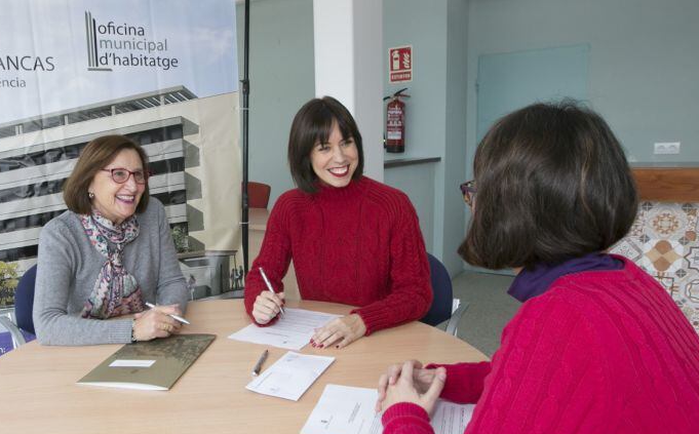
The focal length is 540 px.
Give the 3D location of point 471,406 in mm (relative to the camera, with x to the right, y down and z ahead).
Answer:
(246, 388, 1113)

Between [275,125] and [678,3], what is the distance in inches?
139

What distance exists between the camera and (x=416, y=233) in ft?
6.12

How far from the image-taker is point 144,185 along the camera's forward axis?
1.90 metres

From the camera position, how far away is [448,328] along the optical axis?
183 centimetres

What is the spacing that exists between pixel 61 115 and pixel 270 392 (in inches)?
85.6

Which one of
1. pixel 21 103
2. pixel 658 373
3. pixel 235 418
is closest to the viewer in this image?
pixel 658 373

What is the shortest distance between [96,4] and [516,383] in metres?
2.79

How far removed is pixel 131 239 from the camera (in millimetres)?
1868

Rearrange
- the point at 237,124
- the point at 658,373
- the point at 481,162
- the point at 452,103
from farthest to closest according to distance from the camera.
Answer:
1. the point at 452,103
2. the point at 237,124
3. the point at 481,162
4. the point at 658,373

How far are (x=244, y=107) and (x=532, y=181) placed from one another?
2452 mm

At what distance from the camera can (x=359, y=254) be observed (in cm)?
187

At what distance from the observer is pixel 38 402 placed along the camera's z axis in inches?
43.3

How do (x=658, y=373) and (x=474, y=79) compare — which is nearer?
(x=658, y=373)

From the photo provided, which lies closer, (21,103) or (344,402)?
(344,402)

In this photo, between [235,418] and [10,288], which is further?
[10,288]

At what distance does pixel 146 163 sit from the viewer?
1891mm

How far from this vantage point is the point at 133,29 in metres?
2.79

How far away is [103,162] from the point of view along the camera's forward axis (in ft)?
5.77

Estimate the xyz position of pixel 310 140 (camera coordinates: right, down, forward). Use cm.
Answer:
(-14, -26, 185)

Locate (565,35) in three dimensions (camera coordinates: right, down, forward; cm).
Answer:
(176, -149, 475)

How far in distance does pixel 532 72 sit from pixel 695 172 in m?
2.49

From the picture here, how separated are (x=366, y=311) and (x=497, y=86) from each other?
4.01 metres
